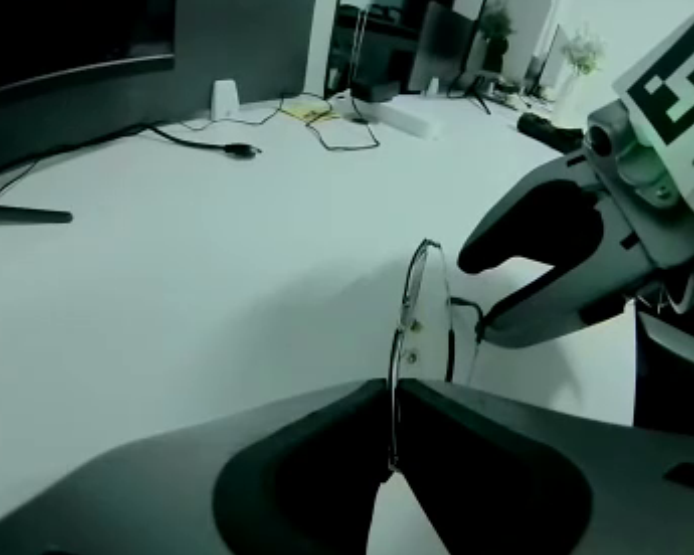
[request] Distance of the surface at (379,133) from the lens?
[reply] 46.8 centimeters
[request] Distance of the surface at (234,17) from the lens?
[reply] 32.5 centimeters
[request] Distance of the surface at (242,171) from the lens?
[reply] 32.2 centimeters
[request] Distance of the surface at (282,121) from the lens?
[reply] 44.5 centimeters
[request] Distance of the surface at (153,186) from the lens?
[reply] 28.3 centimeters
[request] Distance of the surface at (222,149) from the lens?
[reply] 34.4 centimeters
